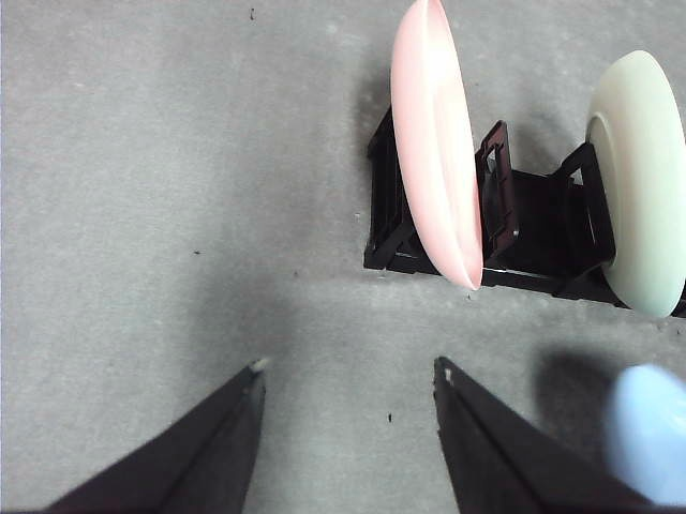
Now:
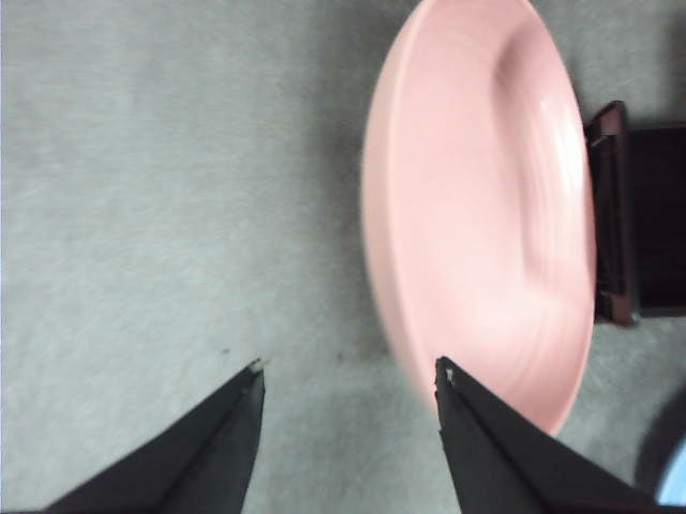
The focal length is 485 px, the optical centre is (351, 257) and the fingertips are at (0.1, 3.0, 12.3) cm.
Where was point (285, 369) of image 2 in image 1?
[247, 276]
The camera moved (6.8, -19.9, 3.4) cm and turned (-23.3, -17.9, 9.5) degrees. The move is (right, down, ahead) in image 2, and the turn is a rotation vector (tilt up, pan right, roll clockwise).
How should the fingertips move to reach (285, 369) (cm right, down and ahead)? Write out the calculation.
Match in image 1: (247, 276)
Lens distortion: small
Without the rotation = (247, 276) rotated by (23.3, 17.9, -9.5) degrees = (387, 76)
Shift in y = 76 − 369 = -293 px
Pixels from centre = 76 − 257 = -181 px
Depth = (focal length × move down − pixels from centre × move ahead) ÷ shift = (485 × (-19.9) − (-181) × 3.4) ÷ (-293) = (-9651.5 − (-615.4)) ÷ (-293) = -9036.1 ÷ (-293) = 30.8 cm
Right of the camera = (x − centre x) × depth ÷ focal length = (285 − 351) × 30.8 ÷ 485 = -4.2 cm
Down from the camera = (y − centre y) × depth ÷ focal length = (369 − 257) × 30.8 ÷ 485 = 7.1 cm
Offset = (right, down, depth) − fingertips = (-4.2, 7.1, 30.8) − (0.1, 3.0, 12.3) = (-4.3, 4.1, 18.5) cm
Between the fingers? no
